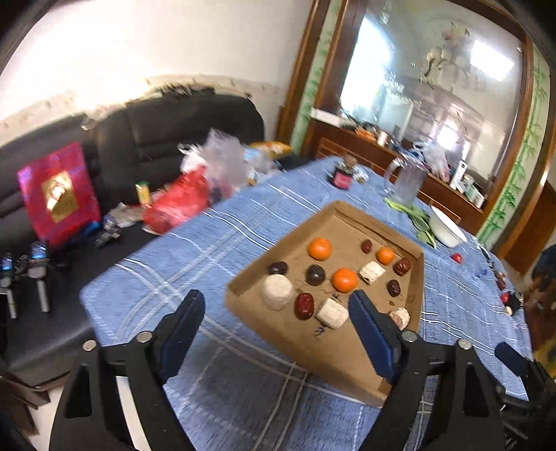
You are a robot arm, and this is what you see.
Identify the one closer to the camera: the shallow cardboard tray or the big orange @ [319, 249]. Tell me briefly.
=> Closer: the shallow cardboard tray
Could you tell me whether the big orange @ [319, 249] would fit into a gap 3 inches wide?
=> Yes
